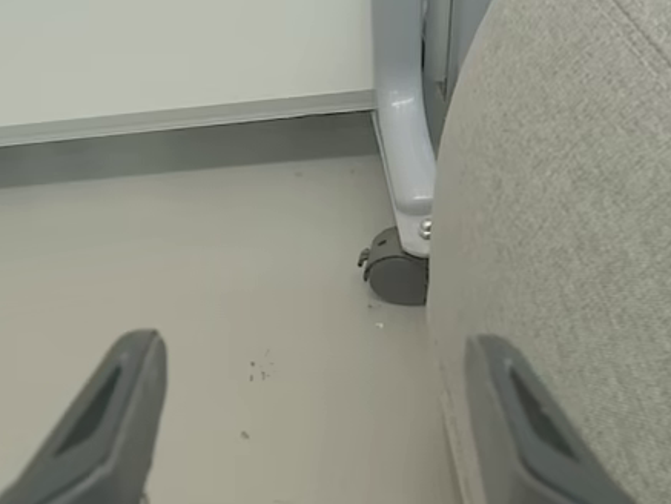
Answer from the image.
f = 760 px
Operator: Compare the depth of the point at (536, 460) and the point at (585, 340). Which is farther?
Robot: The point at (585, 340).
Operator: Say the depth of the point at (290, 426). Answer in millimeters. Spell it out.
Robot: Five hundred fourteen millimetres.
Operator: camera-to-point at (398, 324) minus camera-to-point at (321, 503)? Answer in millimeters. Spell it out.
Robot: One hundred five millimetres.
Operator: please estimate depth for the point at (393, 68)
Answer in millimeters. Spell it out.
Robot: Six hundred fifty millimetres.
Operator: Can you tell how far the point at (436, 427) is from the camera? Answer in millimeters. Spell it out.
Robot: Five hundred ten millimetres.
